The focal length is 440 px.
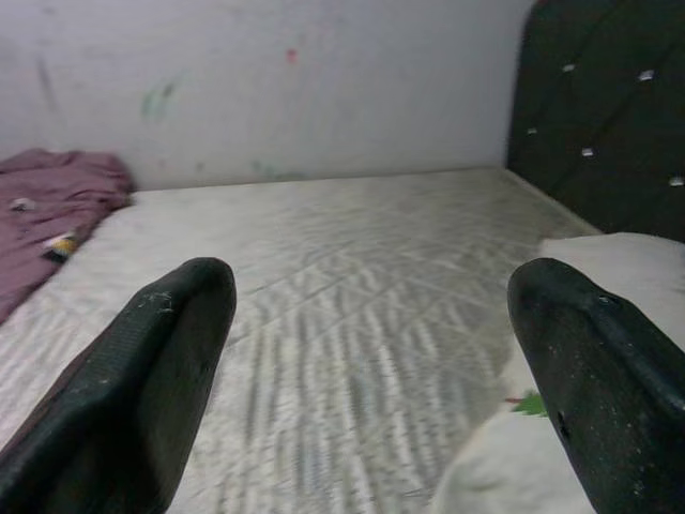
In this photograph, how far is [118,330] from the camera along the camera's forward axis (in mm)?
67

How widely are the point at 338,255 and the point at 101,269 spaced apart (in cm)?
51.9

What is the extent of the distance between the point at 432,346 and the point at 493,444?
0.286 metres

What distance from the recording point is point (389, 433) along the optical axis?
0.543m

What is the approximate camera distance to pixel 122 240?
3.502 feet

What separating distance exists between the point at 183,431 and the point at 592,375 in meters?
0.069

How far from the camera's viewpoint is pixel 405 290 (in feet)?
2.699

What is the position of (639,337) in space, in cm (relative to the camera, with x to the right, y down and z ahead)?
(4.4, 1.2, 6.4)

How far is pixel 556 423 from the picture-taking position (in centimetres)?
8.2

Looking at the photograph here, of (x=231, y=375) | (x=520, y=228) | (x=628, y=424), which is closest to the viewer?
(x=628, y=424)

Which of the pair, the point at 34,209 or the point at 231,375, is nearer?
the point at 231,375

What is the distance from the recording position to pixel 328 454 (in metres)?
0.520

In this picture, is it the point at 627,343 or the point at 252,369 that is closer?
the point at 627,343

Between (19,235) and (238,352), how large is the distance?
2.398 ft

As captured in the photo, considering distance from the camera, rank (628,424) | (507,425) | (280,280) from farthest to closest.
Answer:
(280,280) → (507,425) → (628,424)

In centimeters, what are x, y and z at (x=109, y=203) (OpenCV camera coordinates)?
(-65.7, -14.6, 121.5)

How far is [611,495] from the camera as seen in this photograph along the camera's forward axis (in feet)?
0.220

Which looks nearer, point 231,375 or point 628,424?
point 628,424

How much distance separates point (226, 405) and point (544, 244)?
0.600m

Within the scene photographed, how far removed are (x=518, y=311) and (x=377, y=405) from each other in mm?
523

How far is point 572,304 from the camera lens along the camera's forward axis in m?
0.075

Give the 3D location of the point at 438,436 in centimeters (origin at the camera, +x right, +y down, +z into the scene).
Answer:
(11.6, 22.3, 53.6)

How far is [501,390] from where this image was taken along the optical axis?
60.2cm
